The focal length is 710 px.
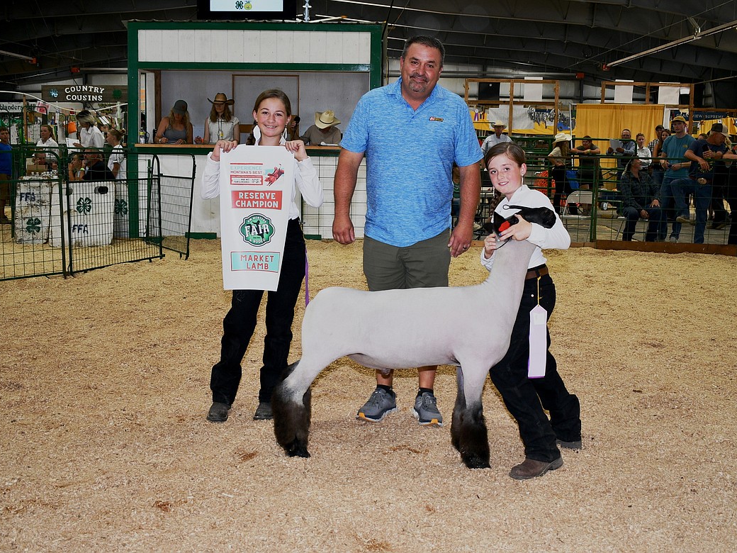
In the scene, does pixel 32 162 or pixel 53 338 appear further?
pixel 32 162

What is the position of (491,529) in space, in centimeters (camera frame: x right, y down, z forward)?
(51, 104, 292)

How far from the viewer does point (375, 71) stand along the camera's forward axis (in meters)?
11.7

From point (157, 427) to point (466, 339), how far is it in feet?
6.18

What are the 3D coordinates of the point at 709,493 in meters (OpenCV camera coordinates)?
(1.56, 0.99, 3.25)

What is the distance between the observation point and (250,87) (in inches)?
576

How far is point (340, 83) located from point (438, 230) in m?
11.0

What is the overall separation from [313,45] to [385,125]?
8.55 metres

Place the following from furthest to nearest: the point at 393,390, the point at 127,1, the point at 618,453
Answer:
the point at 127,1, the point at 393,390, the point at 618,453

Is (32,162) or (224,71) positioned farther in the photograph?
(32,162)

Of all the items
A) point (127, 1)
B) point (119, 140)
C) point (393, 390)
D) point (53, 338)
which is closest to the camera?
point (393, 390)

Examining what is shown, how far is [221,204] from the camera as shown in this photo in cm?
386

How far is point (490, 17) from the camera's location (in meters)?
23.4

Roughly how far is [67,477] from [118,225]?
8279mm

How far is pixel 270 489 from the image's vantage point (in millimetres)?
3253

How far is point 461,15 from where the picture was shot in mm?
25587

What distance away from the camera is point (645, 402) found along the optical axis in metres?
4.53

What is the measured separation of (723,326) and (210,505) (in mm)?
5346

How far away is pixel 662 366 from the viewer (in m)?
5.31

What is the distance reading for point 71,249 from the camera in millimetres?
8257

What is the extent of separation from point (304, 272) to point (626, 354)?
2.98m

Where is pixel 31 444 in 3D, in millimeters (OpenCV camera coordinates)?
(-1759, 879, 3716)

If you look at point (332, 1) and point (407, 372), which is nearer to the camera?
point (407, 372)
